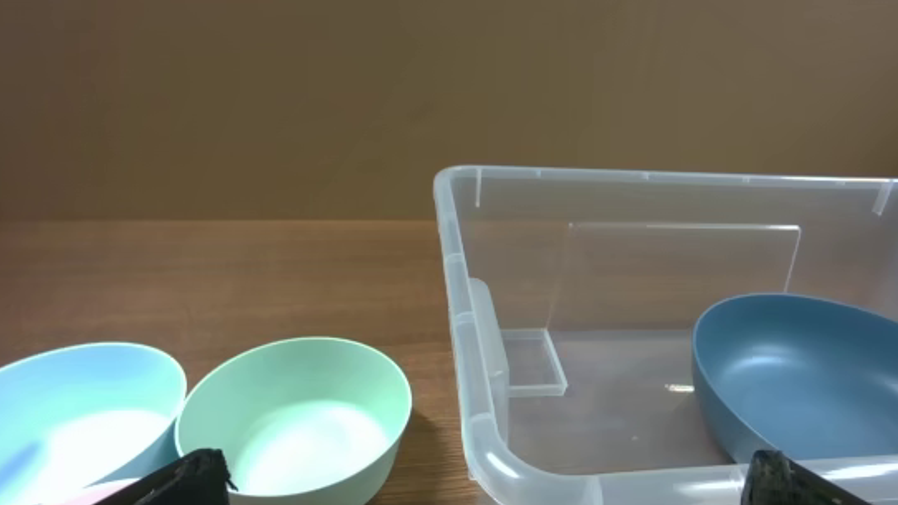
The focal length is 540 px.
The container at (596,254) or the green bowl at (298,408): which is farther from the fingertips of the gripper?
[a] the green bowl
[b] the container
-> [b] the container
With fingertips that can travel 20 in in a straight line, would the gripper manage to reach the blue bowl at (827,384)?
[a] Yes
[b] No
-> [a] Yes
